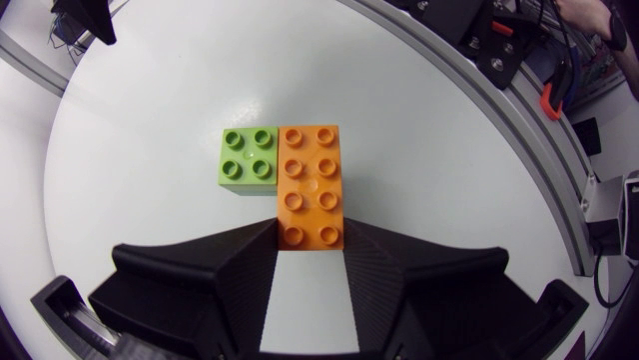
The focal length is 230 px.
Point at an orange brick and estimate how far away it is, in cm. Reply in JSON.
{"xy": [310, 165], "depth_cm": 11.6}
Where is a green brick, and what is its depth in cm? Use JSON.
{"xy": [247, 171], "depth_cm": 11.6}
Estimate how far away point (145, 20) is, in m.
0.335
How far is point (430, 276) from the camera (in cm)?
3.5
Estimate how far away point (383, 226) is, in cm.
17.0
